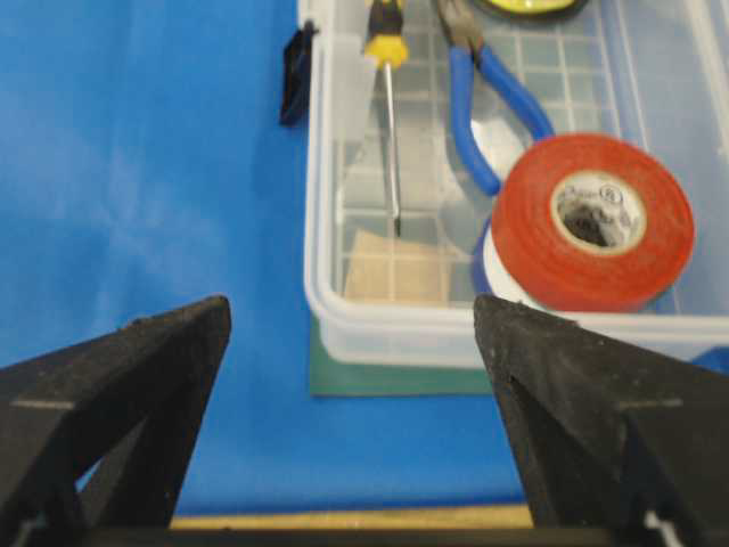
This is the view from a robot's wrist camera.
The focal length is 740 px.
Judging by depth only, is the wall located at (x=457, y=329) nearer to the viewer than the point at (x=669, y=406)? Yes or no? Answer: no
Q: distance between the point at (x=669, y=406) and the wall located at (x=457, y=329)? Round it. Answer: The distance is about 18cm.
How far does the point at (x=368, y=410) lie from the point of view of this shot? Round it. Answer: Depth: 33cm.
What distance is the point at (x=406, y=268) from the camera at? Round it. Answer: It's 37cm away.
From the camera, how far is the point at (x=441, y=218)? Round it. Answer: 38cm or so.
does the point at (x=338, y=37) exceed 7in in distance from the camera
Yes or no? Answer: yes
